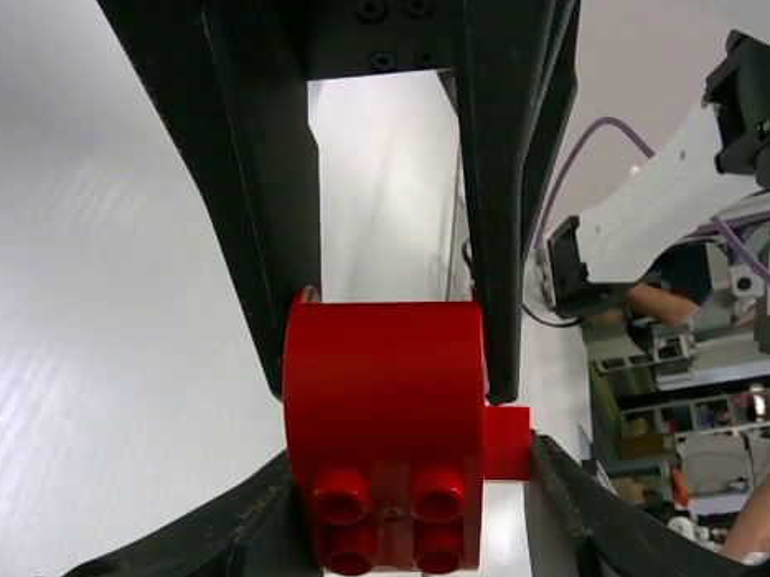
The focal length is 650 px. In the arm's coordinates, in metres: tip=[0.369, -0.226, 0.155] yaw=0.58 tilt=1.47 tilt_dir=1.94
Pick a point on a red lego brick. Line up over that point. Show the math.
Red lego brick: at (385, 409)
Going straight down, the gripper lands at: (22, 522)
Offset right in the image ~ -0.044 m, after correcting for the viewing angle (in raw pixels, the point is right of the landing spot)
Offset up in the image ~ -0.011 m, after correcting for the viewing angle (in raw pixels, the point is above the landing spot)
Image right, in the arm's axes = (cos(yaw), sin(yaw)) = (cos(0.58), sin(0.58)) = (0.836, 0.548)
Image up, in the arm's axes = (-sin(yaw), cos(yaw)) = (-0.548, 0.836)
Move = offset right * image right + offset up * image up = -0.044 * (0.836, 0.548) + (-0.011) * (-0.548, 0.836) = (-0.031, -0.033) m
Goal = tip + move = (0.369, -0.226) + (-0.031, -0.033) = (0.338, -0.259) m
Distance to move = sqrt((-0.031)**2 + (-0.033)**2) = 0.045 m
Lined up before moving (within 0.02 m)? 0.045 >= 0.02, so no
